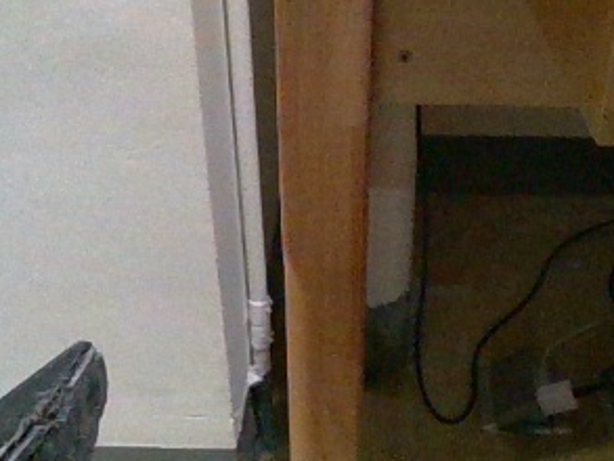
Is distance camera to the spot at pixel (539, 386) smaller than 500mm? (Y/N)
N
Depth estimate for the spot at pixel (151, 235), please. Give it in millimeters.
766mm.
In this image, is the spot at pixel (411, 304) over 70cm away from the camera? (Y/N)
Y
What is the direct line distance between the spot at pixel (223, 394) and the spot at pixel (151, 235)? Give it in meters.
roughly 0.20m
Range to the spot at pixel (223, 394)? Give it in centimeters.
Around 87cm.
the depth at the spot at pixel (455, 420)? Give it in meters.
1.04m, roughly.
